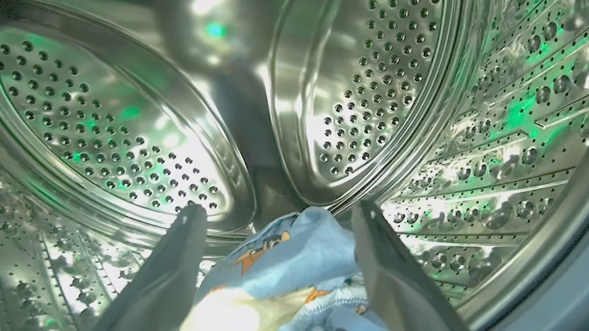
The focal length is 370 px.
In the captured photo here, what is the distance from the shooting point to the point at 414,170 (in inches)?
15.39

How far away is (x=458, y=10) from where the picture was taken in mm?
344

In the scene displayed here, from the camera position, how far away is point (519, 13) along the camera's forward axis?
29.5 centimetres

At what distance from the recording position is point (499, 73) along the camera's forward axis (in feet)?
1.06

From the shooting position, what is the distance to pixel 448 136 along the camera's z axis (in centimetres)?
37.2

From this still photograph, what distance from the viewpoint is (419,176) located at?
380 millimetres

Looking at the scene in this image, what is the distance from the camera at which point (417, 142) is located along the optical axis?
1.288 ft

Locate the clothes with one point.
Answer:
[291, 306]

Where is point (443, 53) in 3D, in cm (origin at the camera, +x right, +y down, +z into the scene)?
(14.9, -11.2, 36.6)

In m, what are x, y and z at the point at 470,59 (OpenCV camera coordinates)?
(0.171, -0.103, 0.354)

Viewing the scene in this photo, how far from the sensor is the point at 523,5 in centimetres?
28.7
